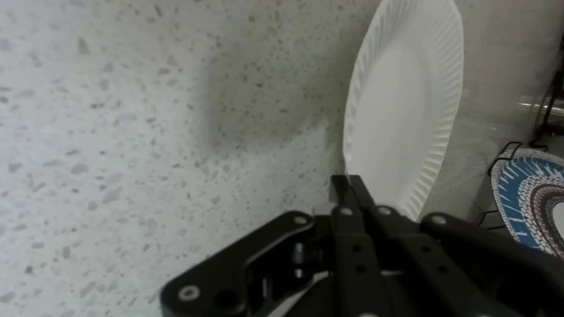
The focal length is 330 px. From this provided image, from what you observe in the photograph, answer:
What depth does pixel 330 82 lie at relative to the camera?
17.3 cm

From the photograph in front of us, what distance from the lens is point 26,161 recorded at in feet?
0.284

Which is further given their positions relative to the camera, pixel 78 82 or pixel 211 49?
pixel 211 49

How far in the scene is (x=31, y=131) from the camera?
0.280 ft

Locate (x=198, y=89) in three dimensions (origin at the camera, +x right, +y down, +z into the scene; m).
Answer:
(-0.029, -0.025, 0.117)

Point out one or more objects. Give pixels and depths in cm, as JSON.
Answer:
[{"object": "plate", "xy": [394, 113], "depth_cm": 23.3}, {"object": "light speckled counter", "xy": [142, 185], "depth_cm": 11.3}]

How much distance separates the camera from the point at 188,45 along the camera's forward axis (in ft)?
0.360

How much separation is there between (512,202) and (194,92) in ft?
2.093

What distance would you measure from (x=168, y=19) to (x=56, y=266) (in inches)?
3.25

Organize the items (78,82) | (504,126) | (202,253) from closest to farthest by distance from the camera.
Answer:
(78,82)
(202,253)
(504,126)

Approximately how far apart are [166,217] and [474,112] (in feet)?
1.381

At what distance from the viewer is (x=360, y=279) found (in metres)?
0.082

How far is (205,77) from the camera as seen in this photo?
0.118m

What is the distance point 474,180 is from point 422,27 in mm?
412

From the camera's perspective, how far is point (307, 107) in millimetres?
165

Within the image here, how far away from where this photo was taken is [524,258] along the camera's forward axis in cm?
9.8

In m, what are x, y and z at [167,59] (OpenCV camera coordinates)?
(-0.037, -0.032, 0.106)

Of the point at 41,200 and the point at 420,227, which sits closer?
the point at 41,200
